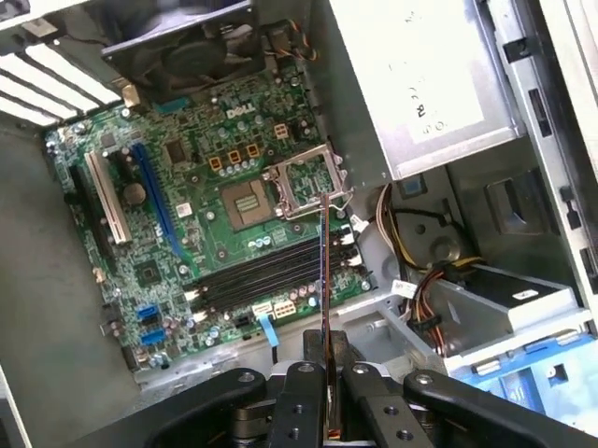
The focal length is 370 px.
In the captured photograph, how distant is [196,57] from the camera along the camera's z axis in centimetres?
24.3

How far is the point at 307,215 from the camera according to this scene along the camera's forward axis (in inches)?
13.69

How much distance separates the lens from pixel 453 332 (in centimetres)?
31.3

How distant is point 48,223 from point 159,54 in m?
0.19

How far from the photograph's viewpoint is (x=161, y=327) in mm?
347

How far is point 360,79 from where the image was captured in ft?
0.67

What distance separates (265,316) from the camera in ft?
1.10

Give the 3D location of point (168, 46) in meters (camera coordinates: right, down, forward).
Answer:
(-0.078, -0.109, 0.218)

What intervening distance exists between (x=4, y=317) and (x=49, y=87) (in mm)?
170

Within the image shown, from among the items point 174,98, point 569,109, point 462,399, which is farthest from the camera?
point 174,98

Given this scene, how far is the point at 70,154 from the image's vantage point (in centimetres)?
34.0

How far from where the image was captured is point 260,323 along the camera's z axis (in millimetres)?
338

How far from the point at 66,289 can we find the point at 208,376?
142 mm

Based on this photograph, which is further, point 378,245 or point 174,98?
point 378,245

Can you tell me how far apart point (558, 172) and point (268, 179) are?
22.2cm

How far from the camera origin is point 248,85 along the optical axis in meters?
0.34

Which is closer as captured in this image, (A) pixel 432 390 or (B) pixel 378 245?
(A) pixel 432 390

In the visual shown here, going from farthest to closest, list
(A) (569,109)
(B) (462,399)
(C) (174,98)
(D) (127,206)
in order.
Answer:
(D) (127,206) > (C) (174,98) > (A) (569,109) > (B) (462,399)

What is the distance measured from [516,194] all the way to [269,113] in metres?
0.22

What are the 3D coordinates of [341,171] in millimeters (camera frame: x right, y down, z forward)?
(36, -49, 319)

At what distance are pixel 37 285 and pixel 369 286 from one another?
274mm

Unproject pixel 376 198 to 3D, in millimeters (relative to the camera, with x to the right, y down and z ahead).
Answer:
(74, -29, 358)

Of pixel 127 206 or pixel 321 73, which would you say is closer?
pixel 321 73
